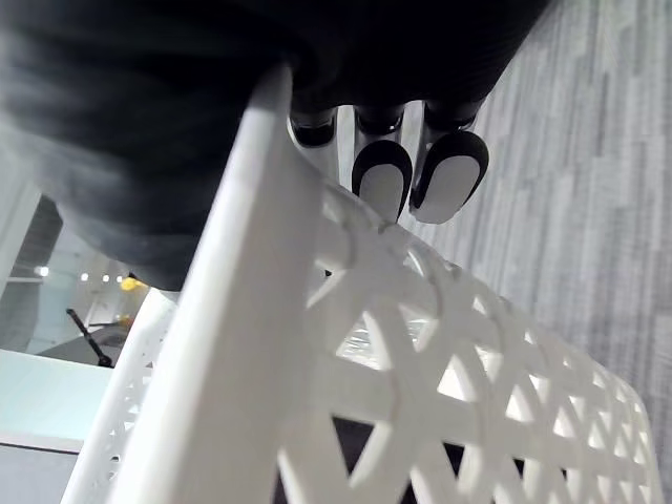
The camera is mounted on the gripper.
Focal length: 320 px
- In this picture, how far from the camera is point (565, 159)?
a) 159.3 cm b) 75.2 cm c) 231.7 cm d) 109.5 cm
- b
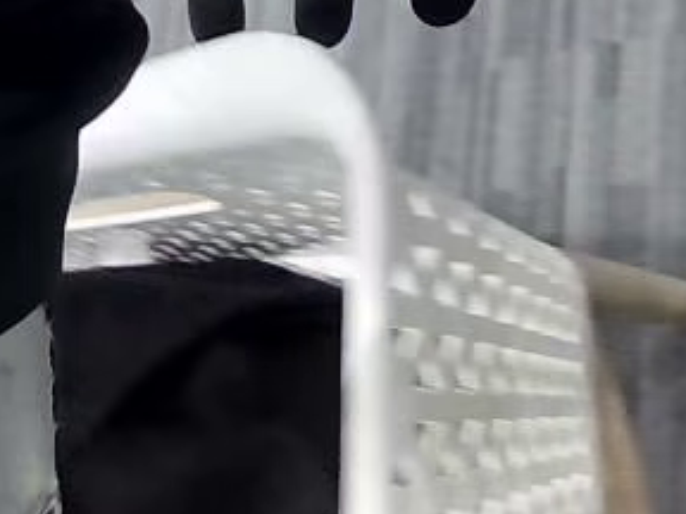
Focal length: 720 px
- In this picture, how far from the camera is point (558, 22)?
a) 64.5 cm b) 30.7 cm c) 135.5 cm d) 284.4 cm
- a
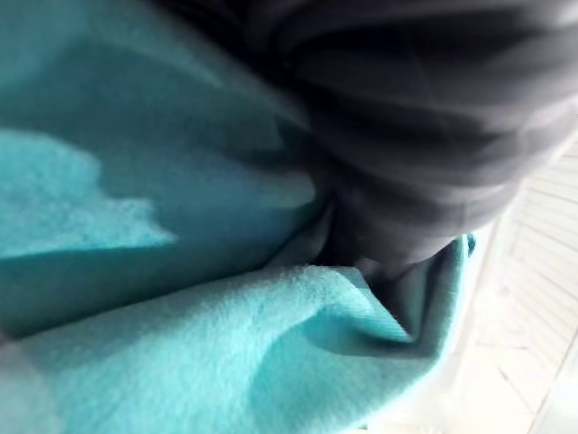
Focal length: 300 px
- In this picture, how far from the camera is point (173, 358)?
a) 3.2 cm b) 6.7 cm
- b
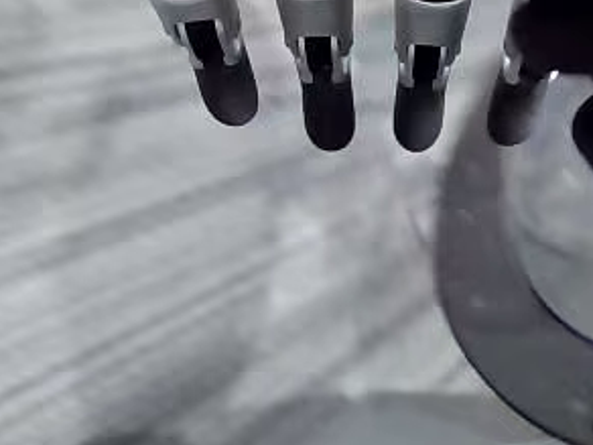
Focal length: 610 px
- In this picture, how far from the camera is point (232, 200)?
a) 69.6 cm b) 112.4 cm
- a
